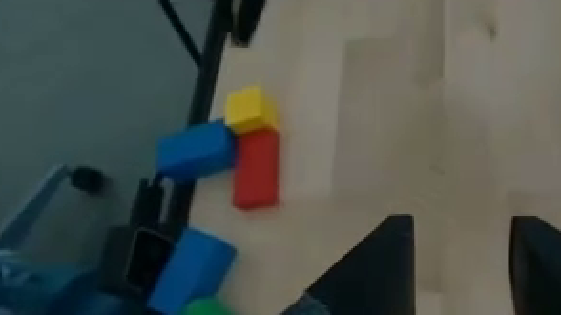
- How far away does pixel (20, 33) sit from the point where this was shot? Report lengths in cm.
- approximately 197.8 cm
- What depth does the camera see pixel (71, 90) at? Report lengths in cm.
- approximately 176.0 cm
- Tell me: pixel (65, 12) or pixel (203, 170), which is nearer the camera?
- pixel (203, 170)
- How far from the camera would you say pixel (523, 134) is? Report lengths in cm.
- approximately 40.6 cm
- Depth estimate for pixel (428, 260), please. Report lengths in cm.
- approximately 40.1 cm
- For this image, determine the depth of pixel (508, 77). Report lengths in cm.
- approximately 42.9 cm
